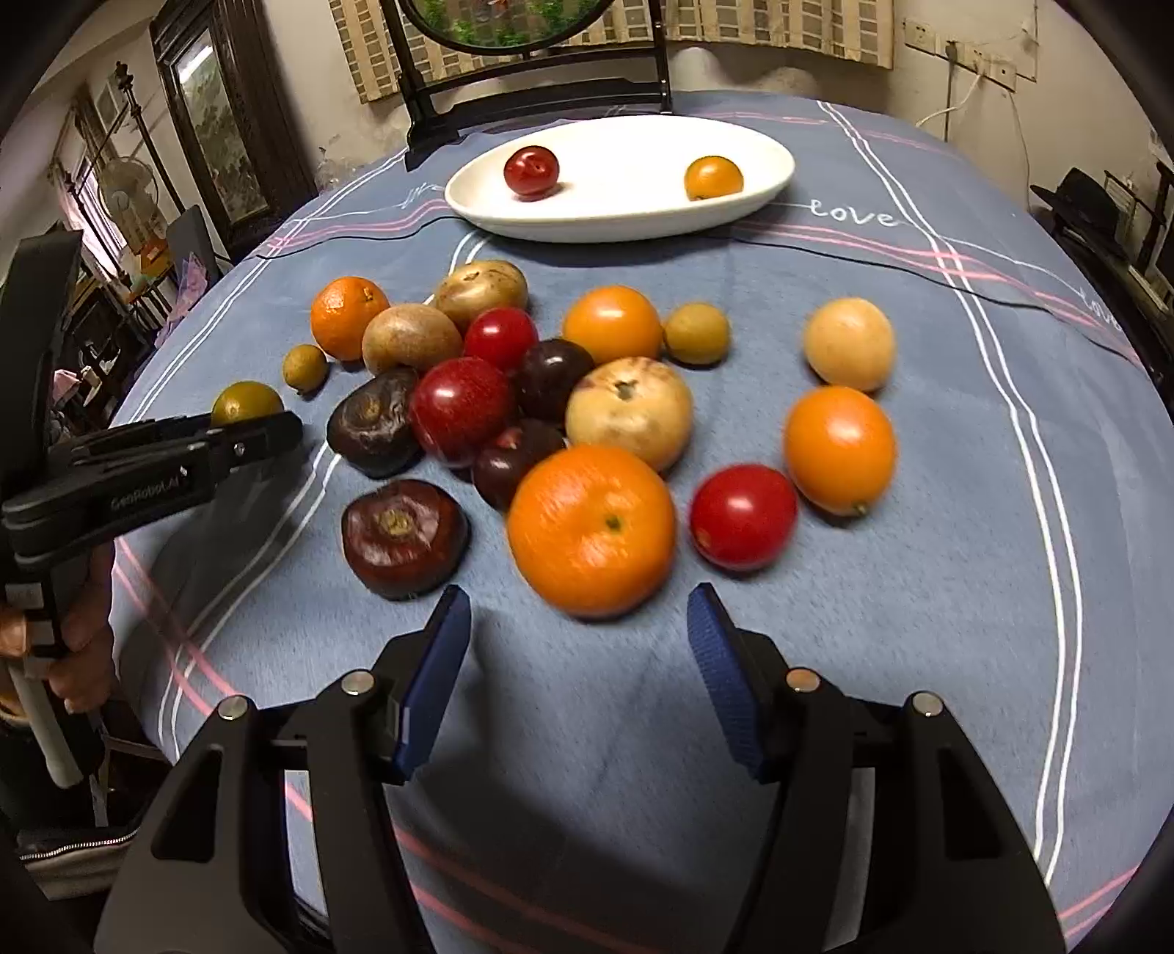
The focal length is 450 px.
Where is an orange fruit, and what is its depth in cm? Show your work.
Pixel: (593, 518)
Edges: (536, 467), (651, 594)
Span in the image = sqrt((651 - 536)^2 + (594 - 467)^2) = 171 px
Real span ≈ 4.3 cm
Distance = focal length * real span / span in the image = 450 * 4.3 / 171 = 11.3 cm
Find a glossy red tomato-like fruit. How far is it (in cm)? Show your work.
Pixel: (743, 511)
Edges: (724, 568), (759, 464)
Span in the image = sqrt((759 - 724)^2 + (568 - 464)^2) = 110 px
Real span ≈ 3.0 cm
Distance = focal length * real span / span in the image = 450 * 3.0 / 110 = 12.3 cm
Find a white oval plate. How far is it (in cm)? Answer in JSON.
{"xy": [621, 166], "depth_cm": 30.7}
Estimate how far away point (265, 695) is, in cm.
11.7
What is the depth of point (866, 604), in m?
0.112
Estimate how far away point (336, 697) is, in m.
0.066
